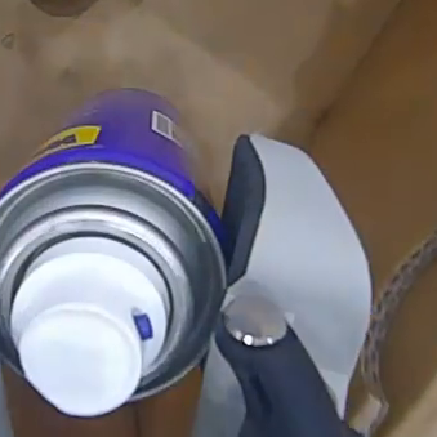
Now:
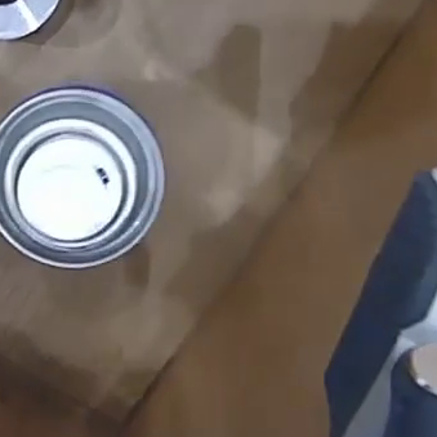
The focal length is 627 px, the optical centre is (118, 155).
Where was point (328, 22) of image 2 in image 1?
[328, 2]
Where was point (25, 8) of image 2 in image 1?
out of view
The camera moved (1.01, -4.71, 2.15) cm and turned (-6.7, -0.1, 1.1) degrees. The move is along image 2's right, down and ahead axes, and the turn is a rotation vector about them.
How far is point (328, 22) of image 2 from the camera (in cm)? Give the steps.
In image 1: (328, 2)
Lens distortion: too large to triangulate
Estimated depth ≈ 23.4 cm
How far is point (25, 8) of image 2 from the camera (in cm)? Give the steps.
In image 1: out of view, so can't triangulate
Estimated depth ≈ 18.6 cm
